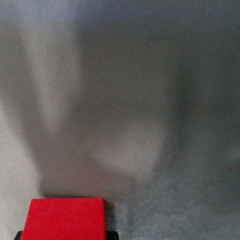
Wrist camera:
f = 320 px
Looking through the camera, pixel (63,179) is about 147 millimeters away.
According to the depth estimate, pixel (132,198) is 146 millimeters from the camera.
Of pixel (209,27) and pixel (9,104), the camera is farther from pixel (9,104).
